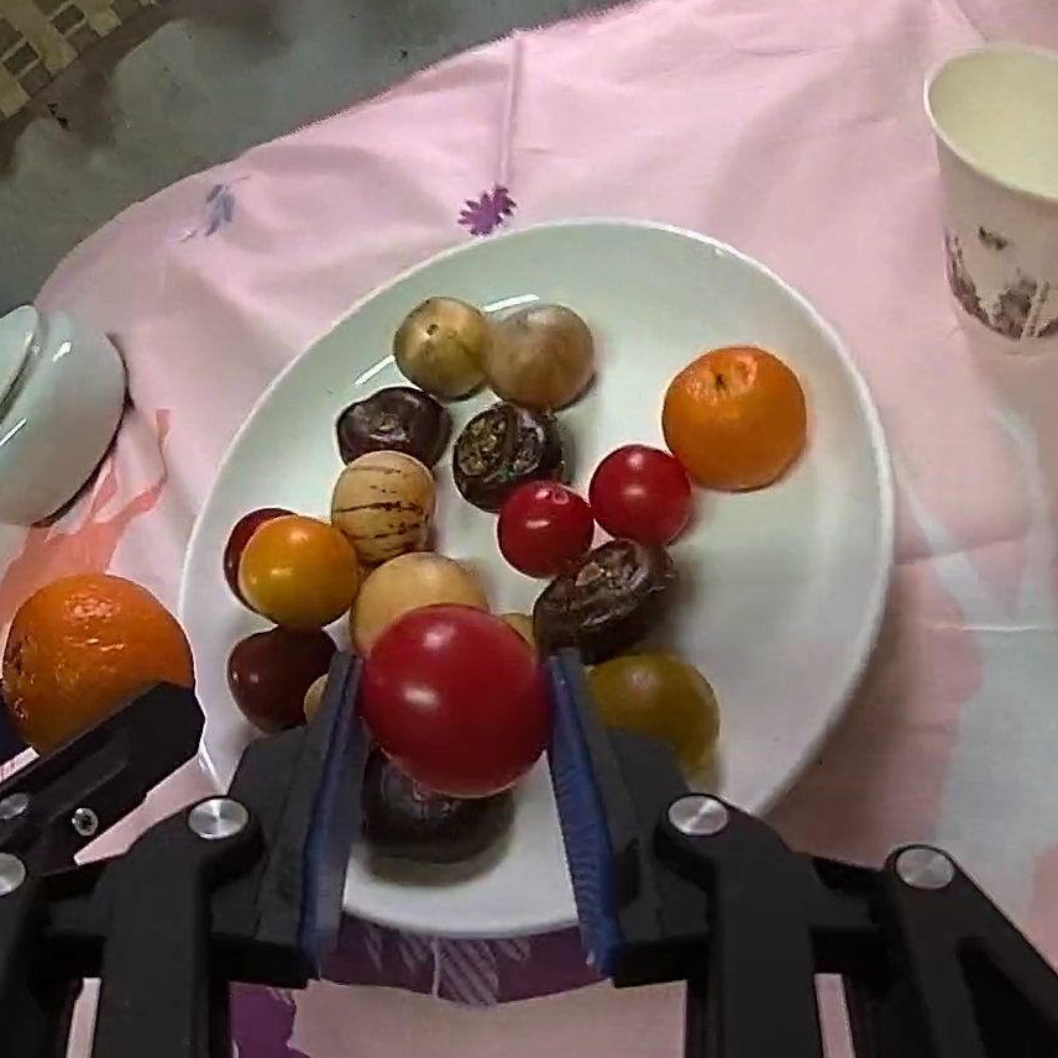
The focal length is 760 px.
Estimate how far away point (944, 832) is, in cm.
15.9
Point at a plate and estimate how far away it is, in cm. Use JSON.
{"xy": [781, 592], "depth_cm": 20.9}
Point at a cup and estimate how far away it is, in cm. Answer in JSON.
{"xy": [1042, 151], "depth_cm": 17.1}
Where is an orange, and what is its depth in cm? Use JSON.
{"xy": [733, 408], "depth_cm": 20.9}
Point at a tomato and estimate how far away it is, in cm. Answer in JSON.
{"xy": [452, 692], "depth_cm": 10.9}
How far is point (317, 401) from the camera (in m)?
0.321
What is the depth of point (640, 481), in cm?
22.1
